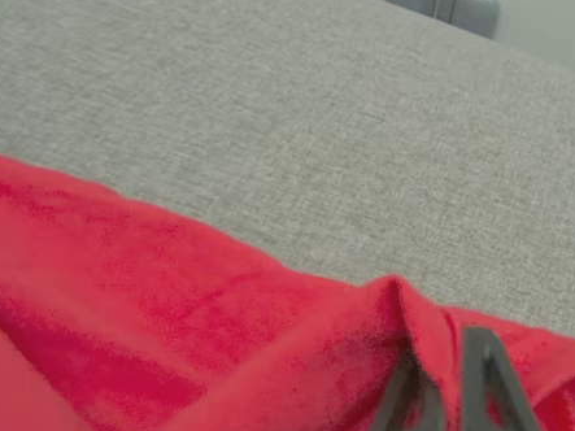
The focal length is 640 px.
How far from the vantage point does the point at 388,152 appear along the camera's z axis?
0.234 m

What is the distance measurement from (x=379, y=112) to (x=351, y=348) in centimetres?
16.1

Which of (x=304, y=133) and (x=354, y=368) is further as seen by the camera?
(x=304, y=133)

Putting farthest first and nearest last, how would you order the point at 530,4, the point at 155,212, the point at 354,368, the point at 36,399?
the point at 530,4 > the point at 155,212 > the point at 36,399 > the point at 354,368

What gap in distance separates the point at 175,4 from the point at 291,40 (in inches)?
1.99

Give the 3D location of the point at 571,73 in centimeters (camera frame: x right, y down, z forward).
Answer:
(12.9, -6.6, 28.4)

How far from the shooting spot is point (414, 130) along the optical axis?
0.802 feet

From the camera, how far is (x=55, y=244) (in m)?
0.192

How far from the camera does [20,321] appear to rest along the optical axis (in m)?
0.170

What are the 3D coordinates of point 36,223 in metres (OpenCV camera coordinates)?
(-0.068, 0.003, 0.197)

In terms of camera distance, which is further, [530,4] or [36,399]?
[530,4]

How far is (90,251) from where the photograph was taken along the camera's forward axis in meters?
0.191

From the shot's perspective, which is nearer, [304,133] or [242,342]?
[242,342]

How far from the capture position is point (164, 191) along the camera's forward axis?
215mm

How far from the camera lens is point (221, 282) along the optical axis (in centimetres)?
18.1

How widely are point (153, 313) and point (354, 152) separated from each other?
3.71 inches

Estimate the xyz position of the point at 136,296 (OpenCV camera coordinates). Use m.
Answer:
(-0.039, 0.022, 0.181)

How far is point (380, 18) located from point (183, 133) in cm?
12.0

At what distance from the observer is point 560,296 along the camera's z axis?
0.631 feet

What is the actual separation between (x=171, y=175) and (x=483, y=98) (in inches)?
5.13

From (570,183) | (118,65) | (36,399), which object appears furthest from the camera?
(118,65)

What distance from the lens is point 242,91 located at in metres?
0.253

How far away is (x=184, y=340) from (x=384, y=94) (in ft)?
0.445
